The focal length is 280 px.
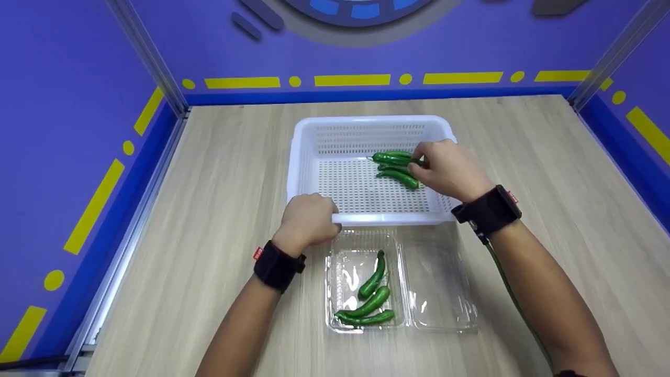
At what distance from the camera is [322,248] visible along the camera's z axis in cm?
57.1

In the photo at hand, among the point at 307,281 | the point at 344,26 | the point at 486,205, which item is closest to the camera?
the point at 486,205

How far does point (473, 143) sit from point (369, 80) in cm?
33.6

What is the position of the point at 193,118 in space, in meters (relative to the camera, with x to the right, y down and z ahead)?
(-0.398, -0.188, 0.804)

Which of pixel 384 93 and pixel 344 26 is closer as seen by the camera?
pixel 344 26

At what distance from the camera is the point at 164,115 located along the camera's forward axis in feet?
2.668

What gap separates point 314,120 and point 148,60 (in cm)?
49.6

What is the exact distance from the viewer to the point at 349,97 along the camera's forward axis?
0.834 metres

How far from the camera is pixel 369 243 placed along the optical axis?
0.574 m

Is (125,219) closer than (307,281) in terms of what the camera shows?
No

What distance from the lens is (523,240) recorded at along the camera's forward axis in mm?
380

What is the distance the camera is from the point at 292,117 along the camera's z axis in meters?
0.809

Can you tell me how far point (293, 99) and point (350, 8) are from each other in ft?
0.970

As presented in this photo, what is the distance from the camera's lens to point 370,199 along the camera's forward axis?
63.3cm

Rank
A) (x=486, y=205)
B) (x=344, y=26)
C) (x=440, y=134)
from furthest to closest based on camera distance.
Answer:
1. (x=344, y=26)
2. (x=440, y=134)
3. (x=486, y=205)

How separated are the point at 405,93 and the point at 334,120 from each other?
0.306 meters

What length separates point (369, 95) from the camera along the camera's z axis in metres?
0.832

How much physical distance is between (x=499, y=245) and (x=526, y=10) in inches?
23.64

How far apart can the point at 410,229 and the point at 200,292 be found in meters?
0.440

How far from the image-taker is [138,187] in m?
0.715

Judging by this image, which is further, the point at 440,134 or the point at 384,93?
the point at 384,93

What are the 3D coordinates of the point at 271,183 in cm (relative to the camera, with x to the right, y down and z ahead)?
(-14.6, 0.1, 67.4)

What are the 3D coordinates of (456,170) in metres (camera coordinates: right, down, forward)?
(0.189, -0.020, 0.417)
